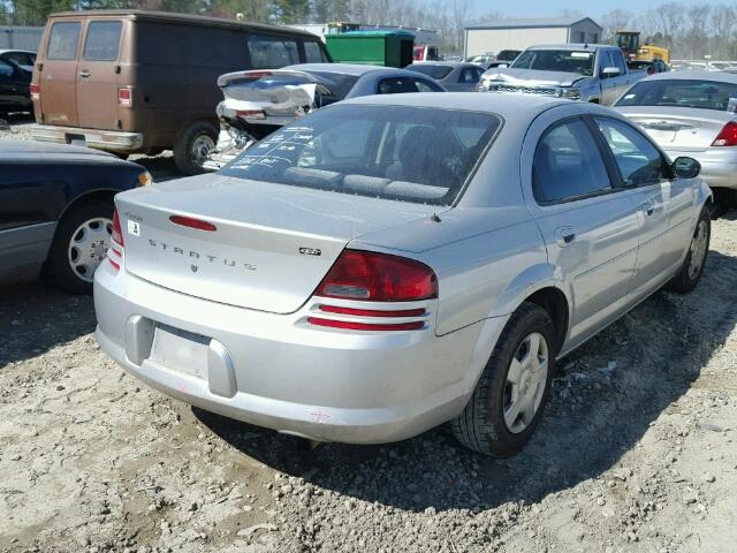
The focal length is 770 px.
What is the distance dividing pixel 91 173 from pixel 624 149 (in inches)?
138

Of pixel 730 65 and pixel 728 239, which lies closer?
pixel 728 239

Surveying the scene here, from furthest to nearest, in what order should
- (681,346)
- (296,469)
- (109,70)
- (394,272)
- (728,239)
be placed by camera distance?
(109,70)
(728,239)
(681,346)
(296,469)
(394,272)

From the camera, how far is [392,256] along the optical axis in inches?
107

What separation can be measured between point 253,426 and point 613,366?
7.22 ft

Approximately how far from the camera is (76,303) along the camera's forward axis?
5.25m

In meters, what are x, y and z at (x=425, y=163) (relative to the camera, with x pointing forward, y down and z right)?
(3.50, -0.52, 0.26)

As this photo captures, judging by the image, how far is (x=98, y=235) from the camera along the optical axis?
17.5 feet

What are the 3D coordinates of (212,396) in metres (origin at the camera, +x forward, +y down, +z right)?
(2.90, 0.46, -0.59)

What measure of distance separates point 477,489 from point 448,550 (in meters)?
0.45

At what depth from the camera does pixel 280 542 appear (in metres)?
2.87

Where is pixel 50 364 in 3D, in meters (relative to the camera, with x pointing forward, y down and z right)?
(4.30, 0.50, -1.79)

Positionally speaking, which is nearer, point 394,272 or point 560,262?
point 394,272

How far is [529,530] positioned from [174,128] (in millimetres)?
8166

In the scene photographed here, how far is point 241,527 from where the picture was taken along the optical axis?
294 centimetres

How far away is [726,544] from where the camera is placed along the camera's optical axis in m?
3.00

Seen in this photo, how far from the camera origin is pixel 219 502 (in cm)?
307

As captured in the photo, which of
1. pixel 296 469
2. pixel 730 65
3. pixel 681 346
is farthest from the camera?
pixel 730 65

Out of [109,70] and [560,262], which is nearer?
[560,262]

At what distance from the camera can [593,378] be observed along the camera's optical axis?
437cm

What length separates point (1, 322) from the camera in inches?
193

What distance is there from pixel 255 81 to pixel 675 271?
4.80m

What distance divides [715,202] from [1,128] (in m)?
13.4
